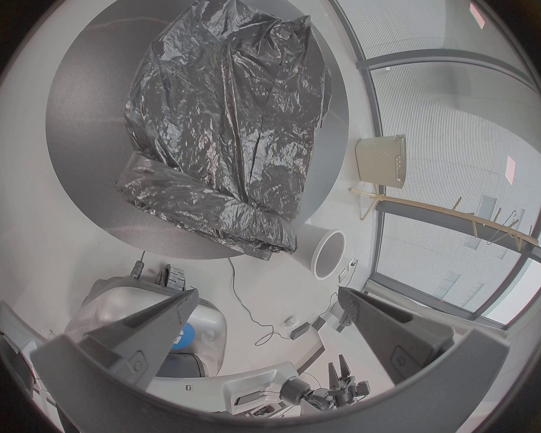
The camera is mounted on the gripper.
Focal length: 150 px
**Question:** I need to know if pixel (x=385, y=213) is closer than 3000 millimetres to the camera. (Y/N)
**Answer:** Y.

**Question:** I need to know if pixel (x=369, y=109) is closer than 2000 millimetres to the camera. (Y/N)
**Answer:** Y.

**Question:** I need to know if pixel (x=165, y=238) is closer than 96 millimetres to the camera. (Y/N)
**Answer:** N.

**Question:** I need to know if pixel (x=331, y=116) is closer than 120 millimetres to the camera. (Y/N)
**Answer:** N.

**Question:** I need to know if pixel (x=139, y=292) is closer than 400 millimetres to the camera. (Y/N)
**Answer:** Y.

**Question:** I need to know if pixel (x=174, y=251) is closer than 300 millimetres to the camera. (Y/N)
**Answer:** Y.

